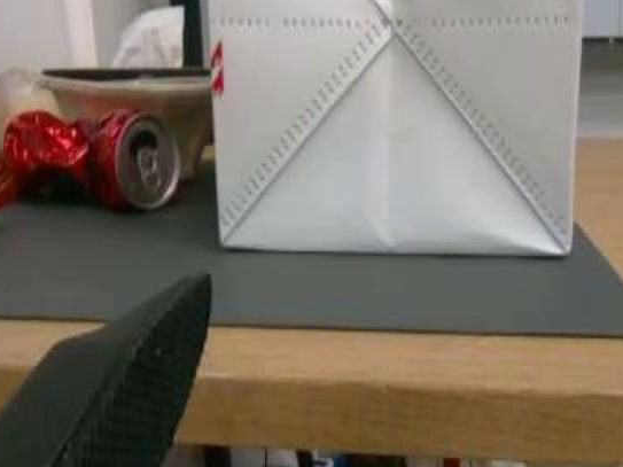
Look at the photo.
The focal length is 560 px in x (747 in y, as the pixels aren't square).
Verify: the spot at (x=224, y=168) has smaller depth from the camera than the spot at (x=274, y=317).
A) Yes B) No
B)
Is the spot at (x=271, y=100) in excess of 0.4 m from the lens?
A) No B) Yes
A)
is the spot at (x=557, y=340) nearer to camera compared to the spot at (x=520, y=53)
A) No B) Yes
B)
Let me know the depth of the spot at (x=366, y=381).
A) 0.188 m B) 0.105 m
A)
